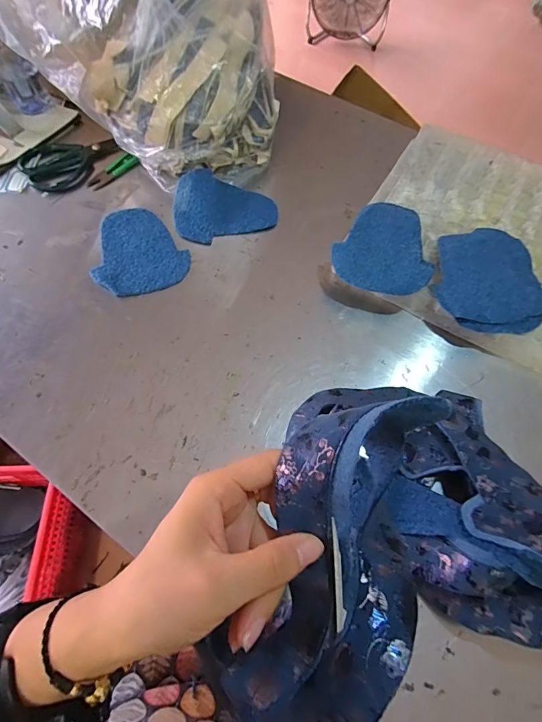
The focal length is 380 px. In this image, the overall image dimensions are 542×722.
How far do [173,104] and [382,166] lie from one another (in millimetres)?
355

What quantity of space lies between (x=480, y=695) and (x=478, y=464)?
0.20 metres

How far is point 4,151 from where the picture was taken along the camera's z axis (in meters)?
0.63

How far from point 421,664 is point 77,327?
0.51 meters

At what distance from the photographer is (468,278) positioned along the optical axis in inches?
19.51

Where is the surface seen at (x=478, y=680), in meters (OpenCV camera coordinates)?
(0.182, 0.280, 0.332)

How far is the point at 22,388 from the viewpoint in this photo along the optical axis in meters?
0.44

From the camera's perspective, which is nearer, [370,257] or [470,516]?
[470,516]

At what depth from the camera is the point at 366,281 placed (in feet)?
1.59

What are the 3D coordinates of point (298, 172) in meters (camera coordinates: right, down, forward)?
(0.047, -0.326, 0.654)

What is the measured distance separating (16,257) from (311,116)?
0.58 metres

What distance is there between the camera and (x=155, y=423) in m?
0.42

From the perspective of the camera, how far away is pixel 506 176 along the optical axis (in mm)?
632

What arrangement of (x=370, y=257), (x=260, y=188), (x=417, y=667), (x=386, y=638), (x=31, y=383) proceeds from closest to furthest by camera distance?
(x=386, y=638) < (x=417, y=667) < (x=31, y=383) < (x=370, y=257) < (x=260, y=188)

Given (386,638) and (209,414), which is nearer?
(386,638)

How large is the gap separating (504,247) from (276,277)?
0.33 metres

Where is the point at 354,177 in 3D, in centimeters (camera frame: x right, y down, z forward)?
(14.4, -31.4, 64.7)

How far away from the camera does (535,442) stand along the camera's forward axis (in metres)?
0.44

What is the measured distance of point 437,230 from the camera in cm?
56.7

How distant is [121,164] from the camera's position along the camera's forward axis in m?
0.62

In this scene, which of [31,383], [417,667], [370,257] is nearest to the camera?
[417,667]

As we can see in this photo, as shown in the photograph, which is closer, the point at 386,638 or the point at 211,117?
the point at 386,638

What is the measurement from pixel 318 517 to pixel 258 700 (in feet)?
0.26
